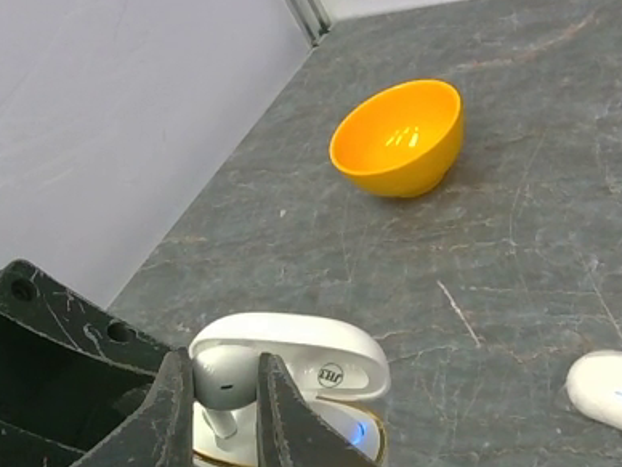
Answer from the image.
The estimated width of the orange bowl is 109 millimetres.
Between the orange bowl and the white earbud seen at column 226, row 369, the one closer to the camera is the white earbud.
